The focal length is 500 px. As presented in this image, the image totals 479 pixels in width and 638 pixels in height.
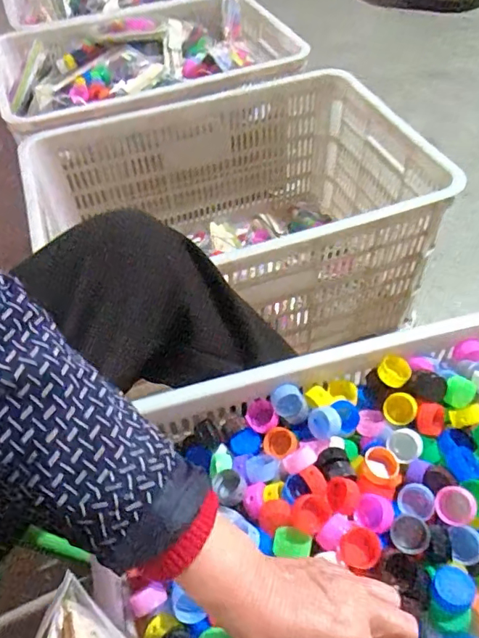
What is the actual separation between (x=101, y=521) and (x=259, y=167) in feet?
2.870

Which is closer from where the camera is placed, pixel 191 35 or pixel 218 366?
pixel 218 366

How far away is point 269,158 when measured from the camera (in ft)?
3.405

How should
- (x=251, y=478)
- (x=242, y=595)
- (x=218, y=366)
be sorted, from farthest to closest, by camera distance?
(x=218, y=366), (x=251, y=478), (x=242, y=595)

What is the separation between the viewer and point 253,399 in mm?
544

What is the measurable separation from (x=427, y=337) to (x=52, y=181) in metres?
0.692

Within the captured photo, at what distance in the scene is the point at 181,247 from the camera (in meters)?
0.546

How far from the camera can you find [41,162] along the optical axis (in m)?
0.873

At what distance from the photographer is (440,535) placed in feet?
1.452

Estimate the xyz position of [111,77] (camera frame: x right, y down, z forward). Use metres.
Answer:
(-0.244, -0.461, 0.961)

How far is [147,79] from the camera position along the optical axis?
96.3 cm

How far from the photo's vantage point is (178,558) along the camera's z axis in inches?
12.52

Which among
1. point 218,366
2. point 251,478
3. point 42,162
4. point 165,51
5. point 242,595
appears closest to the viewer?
point 242,595

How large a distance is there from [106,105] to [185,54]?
0.219 metres

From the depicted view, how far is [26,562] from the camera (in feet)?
2.251

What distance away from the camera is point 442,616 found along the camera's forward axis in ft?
1.339

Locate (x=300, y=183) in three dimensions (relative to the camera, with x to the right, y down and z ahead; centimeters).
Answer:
(13.1, -29.4, 109.4)

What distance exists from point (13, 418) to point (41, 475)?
37 mm

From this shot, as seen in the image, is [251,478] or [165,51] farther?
[165,51]

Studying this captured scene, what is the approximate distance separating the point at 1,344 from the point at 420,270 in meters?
0.685

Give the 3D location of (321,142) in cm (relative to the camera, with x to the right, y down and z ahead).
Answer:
(16.3, -35.3, 100.8)

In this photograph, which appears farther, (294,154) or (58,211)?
(294,154)

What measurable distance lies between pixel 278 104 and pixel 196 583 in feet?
2.897
